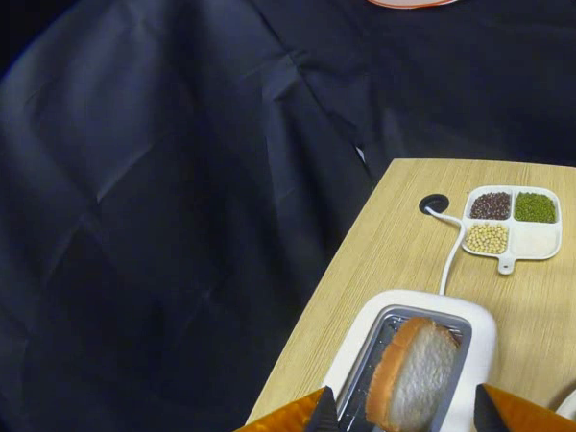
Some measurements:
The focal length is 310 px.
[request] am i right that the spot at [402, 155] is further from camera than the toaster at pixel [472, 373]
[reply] Yes
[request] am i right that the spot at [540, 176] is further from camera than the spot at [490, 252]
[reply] Yes
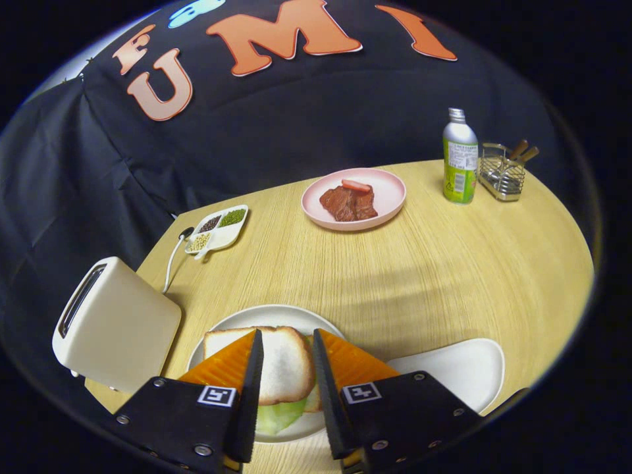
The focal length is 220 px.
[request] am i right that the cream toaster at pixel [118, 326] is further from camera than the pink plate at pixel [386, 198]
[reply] No
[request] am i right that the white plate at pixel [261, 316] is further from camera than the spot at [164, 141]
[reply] No
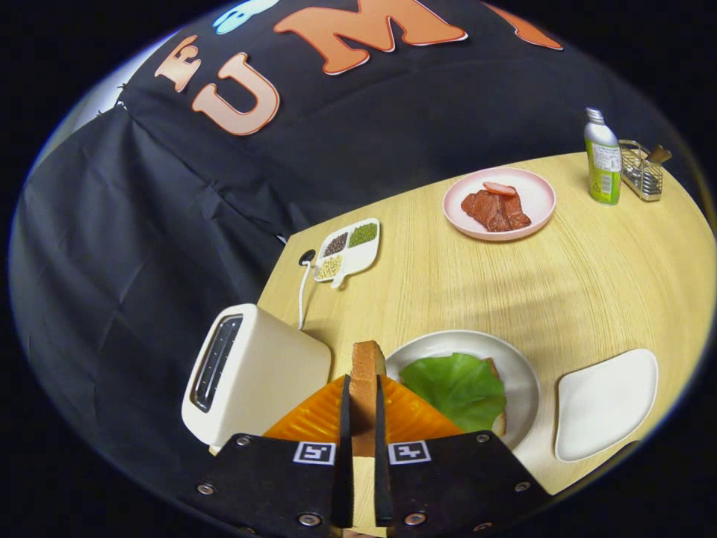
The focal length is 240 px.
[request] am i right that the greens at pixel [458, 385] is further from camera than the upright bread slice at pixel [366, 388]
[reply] Yes
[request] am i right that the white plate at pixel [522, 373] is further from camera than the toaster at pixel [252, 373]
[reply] No
